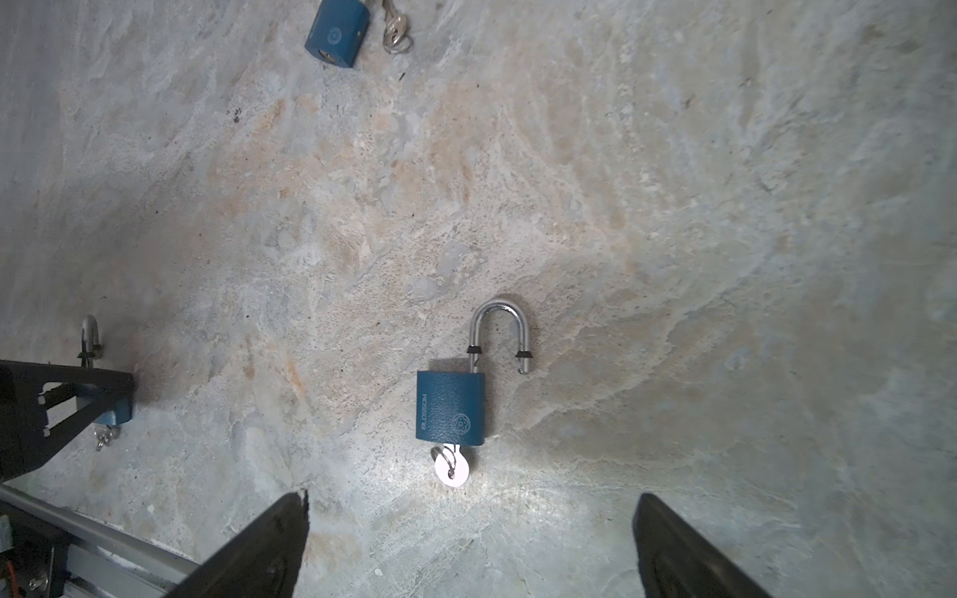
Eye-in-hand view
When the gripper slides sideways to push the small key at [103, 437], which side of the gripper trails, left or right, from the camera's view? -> Right
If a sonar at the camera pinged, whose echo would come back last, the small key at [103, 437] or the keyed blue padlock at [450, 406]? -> The small key
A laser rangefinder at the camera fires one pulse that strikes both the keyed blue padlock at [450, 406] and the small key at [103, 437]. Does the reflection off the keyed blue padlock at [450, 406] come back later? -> No
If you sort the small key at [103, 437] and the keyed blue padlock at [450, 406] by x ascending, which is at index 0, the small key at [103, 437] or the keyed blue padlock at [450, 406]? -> The small key
